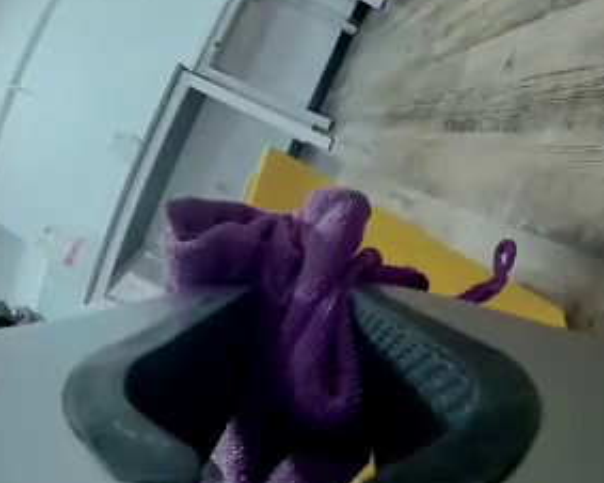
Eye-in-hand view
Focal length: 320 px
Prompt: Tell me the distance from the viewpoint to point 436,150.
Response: 0.545 m

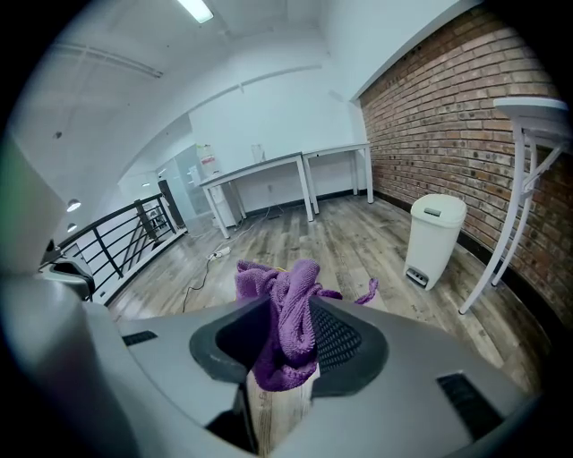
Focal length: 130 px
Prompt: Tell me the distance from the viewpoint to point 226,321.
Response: 0.061 m

